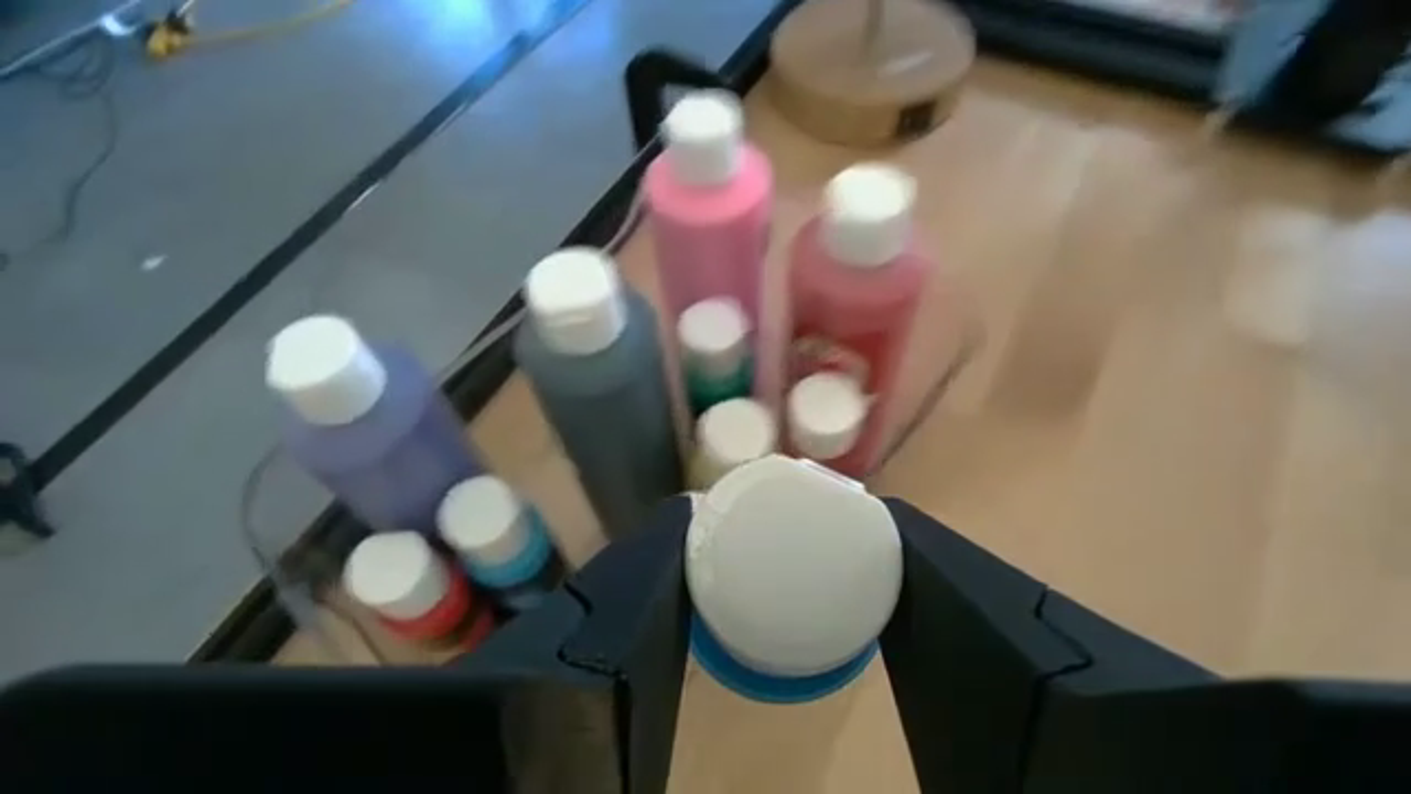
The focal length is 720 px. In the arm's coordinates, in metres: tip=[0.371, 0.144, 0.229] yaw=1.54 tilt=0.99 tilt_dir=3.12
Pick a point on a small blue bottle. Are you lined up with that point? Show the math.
Small blue bottle: pixel (796, 596)
Going straight down, the gripper lands at: (778, 528)
Error right in the picture ≈ 0.001 m
Error up in the picture ≈ -0.018 m
Picture right, in the arm's axes = (cos(yaw), sin(yaw)) = (cos(1.54), sin(1.54)) = (0.031, 1.000)
Picture up, in the arm's axes = (-sin(yaw), cos(yaw)) = (-1.000, 0.031)
Move = error right × picture right + error up × picture up = 0.001 × (0.031, 1.000) + (-0.018) × (-1.000, 0.031) = (0.018, 0.000) m
Target = tip + move = (0.371, 0.144) + (0.018, 0.000) = (0.389, 0.144) m
Length of the move = √(0.018² + 0.000²) = 0.018 m
Lined up (within 0.02 m)? 0.018 < 0.02, so yes
